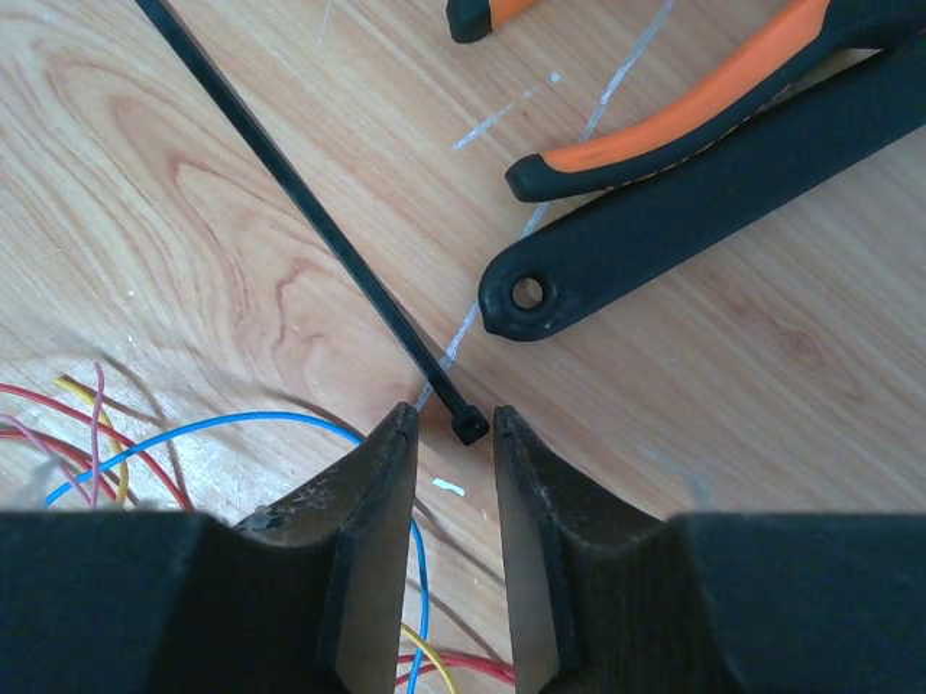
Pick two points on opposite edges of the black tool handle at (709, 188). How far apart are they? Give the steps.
Real span ≈ 2.0 cm
Edges: (693, 159), (732, 231)
Span in pixels = √((732 − 693)² + (231 − 159)²) = 82 px
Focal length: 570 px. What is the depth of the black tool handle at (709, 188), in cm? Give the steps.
Depth = focal length × real span / span in pixels = 570 × 2.0 / 82 = 13.9 cm
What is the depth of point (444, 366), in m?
0.151
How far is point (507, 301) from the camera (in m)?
0.141
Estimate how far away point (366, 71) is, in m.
0.138
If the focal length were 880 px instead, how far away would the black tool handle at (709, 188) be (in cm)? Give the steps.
Depth = focal length × real span / span in pixels = 880 × 2.0 / 82 = 21.5 cm
